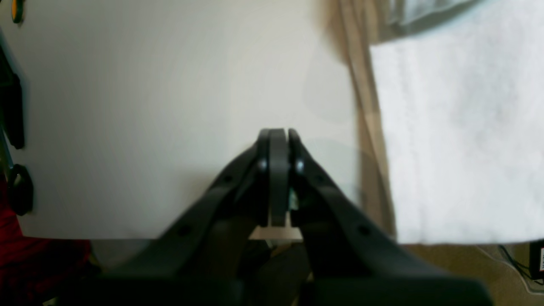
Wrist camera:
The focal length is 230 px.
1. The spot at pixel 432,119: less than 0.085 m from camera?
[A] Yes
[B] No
B
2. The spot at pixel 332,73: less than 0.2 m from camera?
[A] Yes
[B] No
A
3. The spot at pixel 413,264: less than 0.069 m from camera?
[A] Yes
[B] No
A
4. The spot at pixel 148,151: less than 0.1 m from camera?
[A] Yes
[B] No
B
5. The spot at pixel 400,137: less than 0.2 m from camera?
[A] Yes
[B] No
A
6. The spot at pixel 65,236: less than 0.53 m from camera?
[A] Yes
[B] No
A
